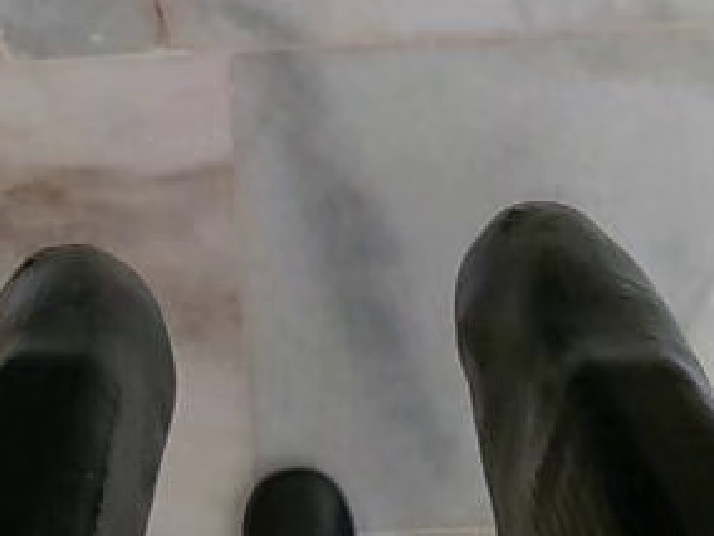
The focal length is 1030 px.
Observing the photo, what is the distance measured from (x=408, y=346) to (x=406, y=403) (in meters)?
0.036

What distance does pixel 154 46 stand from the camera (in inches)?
26.26

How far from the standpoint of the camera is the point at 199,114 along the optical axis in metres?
0.666

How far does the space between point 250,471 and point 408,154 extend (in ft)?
0.743

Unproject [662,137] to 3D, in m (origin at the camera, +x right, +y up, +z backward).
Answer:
(0.195, 0.084, -0.686)

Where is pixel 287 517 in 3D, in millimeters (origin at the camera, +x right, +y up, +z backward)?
(-42, -151, -625)

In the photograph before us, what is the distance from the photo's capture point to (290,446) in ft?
2.139

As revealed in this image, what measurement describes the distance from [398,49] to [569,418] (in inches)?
24.53

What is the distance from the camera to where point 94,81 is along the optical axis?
662 millimetres

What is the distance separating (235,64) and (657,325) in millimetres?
610

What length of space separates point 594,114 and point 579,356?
2.069 feet

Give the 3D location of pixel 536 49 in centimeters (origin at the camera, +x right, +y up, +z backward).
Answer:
(11.6, 14.3, -68.6)

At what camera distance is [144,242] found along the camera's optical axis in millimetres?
656

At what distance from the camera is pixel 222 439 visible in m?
0.649

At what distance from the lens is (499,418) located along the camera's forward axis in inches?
3.64

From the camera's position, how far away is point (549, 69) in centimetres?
68.5

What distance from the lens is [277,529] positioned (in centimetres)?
62.2

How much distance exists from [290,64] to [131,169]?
0.408ft
